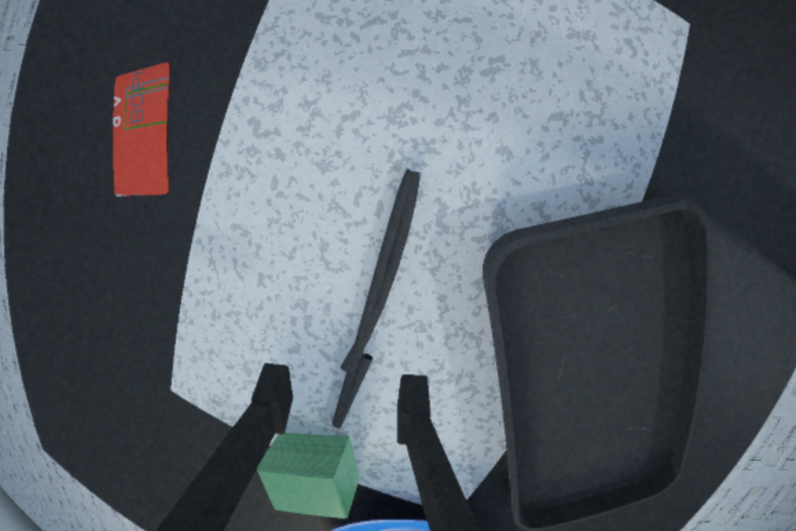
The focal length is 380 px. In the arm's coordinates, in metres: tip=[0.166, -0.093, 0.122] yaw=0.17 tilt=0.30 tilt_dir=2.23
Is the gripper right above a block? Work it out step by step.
Block: pixel (311, 473)
Where the gripper would land: (375, 318)
Gap right in the picture ~ -0.028 m
Gap up in the picture ~ -0.092 m
Picture right, in the arm's axes = (cos(yaw), sin(yaw)) = (cos(0.17), sin(0.17)) = (0.986, 0.169)
Picture up, in the arm's axes = (-sin(yaw), cos(yaw)) = (-0.169, 0.986)
Move = gap right * picture right + gap up * picture up = -0.028 * (0.986, 0.169) + (-0.092) * (-0.169, 0.986) = (-0.012, -0.095) m
Target = tip + move = (0.166, -0.093) + (-0.012, -0.095) = (0.154, -0.188) m
Length of the move = sqrt((-0.012)**2 + (-0.095)**2) = 0.096 m
Lined up (within 0.02 m)? 0.096 >= 0.02, so no
